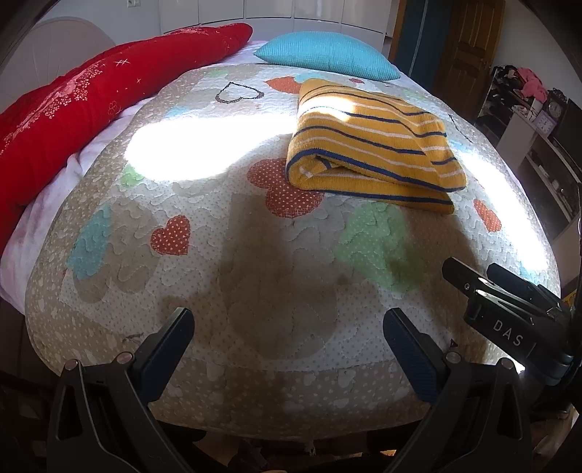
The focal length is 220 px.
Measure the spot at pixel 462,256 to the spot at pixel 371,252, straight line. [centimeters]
It's about 12 centimeters.
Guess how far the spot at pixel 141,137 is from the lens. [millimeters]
That's 281 millimeters.
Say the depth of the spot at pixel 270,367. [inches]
About 5 inches.
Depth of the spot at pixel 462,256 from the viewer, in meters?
I'd say 0.19 meters.
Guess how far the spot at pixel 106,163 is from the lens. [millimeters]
The camera is 245 millimeters from the spot at pixel 106,163.
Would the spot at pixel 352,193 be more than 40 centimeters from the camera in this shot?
No.
